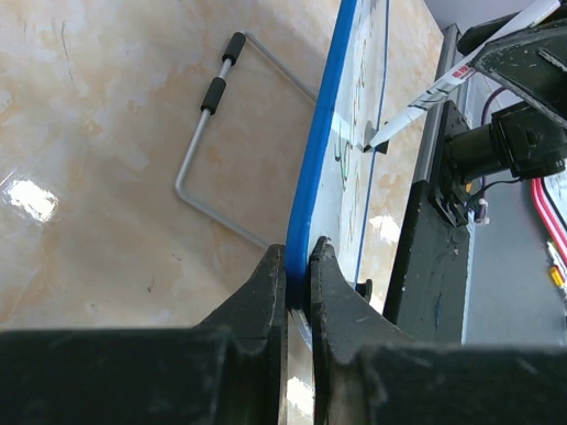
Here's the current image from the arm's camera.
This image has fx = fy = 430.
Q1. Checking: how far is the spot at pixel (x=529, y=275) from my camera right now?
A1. 696 mm

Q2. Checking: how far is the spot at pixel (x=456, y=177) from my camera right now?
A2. 536 mm

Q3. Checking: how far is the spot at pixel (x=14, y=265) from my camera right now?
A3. 187 mm

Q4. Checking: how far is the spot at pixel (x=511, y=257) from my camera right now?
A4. 653 mm

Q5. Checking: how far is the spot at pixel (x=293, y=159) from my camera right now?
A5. 336 mm

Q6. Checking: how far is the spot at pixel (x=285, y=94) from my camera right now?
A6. 346 mm

